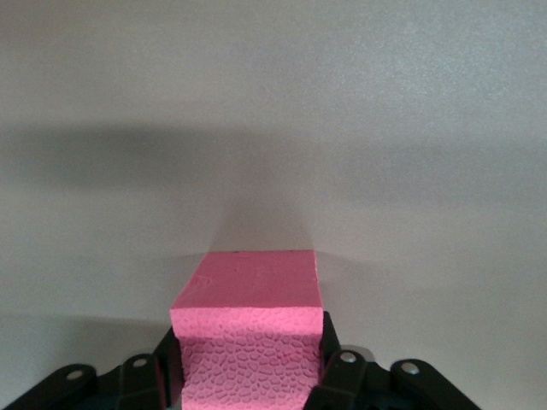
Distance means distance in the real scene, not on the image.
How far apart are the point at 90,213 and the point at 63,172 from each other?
24mm

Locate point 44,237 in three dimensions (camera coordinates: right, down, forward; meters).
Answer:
(-0.124, 0.017, 0.176)

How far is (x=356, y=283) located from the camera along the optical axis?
0.581ft

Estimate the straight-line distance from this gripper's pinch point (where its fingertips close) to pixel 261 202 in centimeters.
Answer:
6.2

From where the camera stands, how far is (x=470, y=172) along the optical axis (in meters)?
0.159

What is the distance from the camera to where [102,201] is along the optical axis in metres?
0.169

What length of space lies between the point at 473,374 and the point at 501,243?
3.25 inches

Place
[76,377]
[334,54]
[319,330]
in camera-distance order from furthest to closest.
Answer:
[334,54] > [319,330] > [76,377]

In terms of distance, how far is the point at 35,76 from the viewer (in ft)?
0.503

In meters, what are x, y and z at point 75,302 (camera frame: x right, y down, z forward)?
(-0.114, 0.055, 0.187)

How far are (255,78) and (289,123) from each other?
2.6cm

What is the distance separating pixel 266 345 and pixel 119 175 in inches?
4.29

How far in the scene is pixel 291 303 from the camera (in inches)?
4.90

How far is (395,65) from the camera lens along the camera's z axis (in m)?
0.147

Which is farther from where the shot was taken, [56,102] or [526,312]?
[526,312]

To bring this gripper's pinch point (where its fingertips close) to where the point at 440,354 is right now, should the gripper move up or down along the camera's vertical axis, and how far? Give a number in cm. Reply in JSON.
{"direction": "down", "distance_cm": 2.6}

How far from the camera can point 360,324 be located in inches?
7.25

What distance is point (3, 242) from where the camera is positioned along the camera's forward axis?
0.178m

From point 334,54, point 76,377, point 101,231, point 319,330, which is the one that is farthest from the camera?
point 101,231

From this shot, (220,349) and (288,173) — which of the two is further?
(288,173)

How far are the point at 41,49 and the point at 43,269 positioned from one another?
0.372ft

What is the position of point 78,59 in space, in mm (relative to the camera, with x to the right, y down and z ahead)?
(-91, -68, 151)

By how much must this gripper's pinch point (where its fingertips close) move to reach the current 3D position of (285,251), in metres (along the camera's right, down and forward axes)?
(0.016, -0.036, 0.009)

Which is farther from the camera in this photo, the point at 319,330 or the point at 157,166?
the point at 157,166

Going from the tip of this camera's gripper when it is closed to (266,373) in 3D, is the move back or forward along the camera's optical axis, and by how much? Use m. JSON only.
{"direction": "back", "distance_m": 0.037}

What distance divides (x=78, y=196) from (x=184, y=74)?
3.29 inches

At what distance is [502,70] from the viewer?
146 mm
